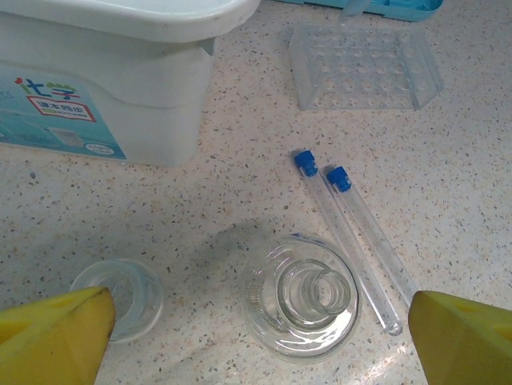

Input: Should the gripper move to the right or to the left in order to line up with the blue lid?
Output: Right.
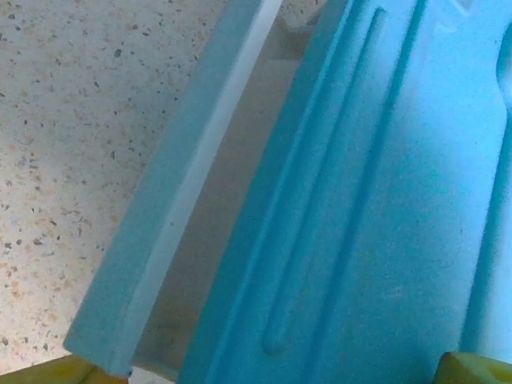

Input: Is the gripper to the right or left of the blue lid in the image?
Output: Left.
